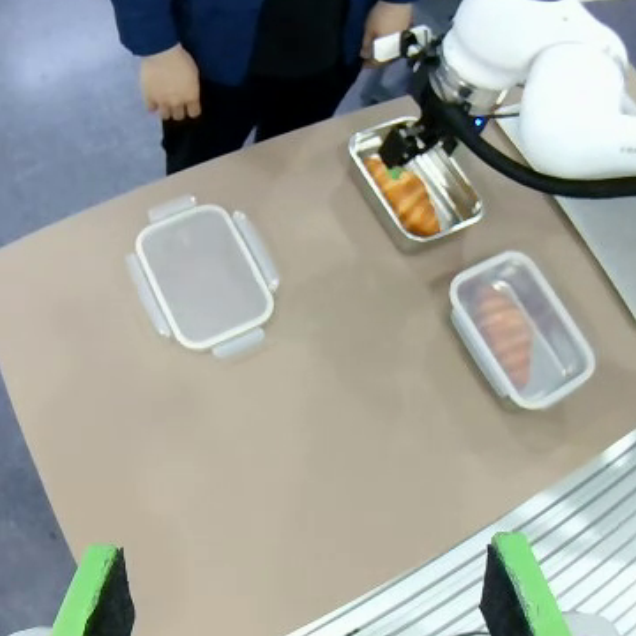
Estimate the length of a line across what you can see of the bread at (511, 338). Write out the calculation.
Real size ≈ 12.3 cm
Endpoints: (480, 289), (530, 368)
Size in pixels = √((530 − 480)² + (368 − 289)²) = 93 px
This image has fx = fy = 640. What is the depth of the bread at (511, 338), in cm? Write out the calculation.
Distance from the camera = focal length × real size ÷ size in pixels = 640 × 12.3 ÷ 93 = 84.6 cm
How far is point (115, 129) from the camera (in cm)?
191.0
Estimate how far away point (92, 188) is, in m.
1.83
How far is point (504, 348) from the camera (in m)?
0.80
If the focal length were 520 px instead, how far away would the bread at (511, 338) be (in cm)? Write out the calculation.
Distance from the camera = focal length × real size ÷ size in pixels = 520 × 12.3 ÷ 93 = 68.8 cm
